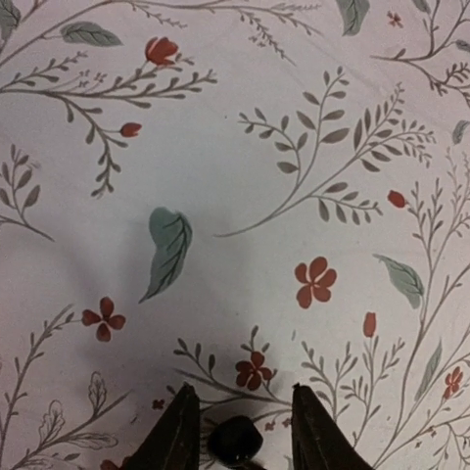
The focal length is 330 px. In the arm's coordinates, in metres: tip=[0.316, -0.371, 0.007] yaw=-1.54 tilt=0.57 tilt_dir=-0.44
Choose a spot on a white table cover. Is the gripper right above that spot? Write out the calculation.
White table cover: pixel (228, 176)
Spot straight below the gripper: (240, 391)
Offset right in the picture: about -0.003 m
Offset up in the picture: about 0.069 m
Picture right, in the arm's axes = (cos(yaw), sin(yaw)) = (cos(-1.54), sin(-1.54)) = (0.031, -1.000)
Picture up, in the arm's axes = (-sin(yaw), cos(yaw)) = (1.000, 0.031)
Move = offset right * picture right + offset up * picture up = -0.003 * (0.031, -1.000) + 0.069 * (1.000, 0.031) = (0.069, 0.005) m
Goal = tip + move = (0.316, -0.371) + (0.069, 0.005) = (0.385, -0.366) m
Distance to move = sqrt(0.069^2 + 0.005^2) = 0.069 m
Lined up (within 0.02 m)? 0.069 >= 0.02, so no
